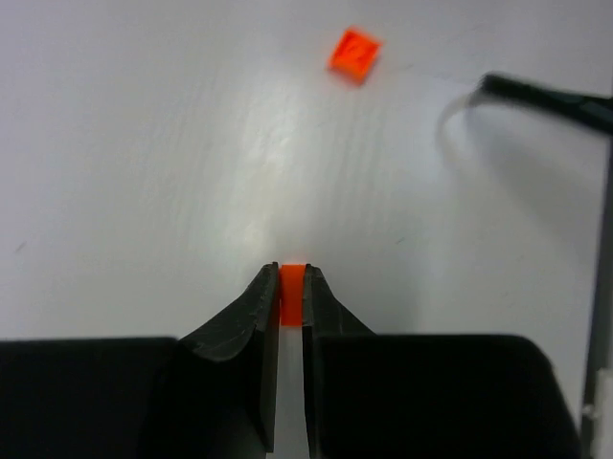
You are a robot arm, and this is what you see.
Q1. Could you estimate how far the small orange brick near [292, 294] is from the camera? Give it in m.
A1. approx. 0.145 metres

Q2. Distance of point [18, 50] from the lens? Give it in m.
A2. approx. 0.153 metres

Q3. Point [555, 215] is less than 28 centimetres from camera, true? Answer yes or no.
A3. yes

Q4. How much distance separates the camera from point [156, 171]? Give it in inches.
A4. approx. 6.0 inches

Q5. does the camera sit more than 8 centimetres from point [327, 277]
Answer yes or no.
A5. yes

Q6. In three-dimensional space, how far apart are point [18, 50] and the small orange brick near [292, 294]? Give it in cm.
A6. approx. 15.0 centimetres

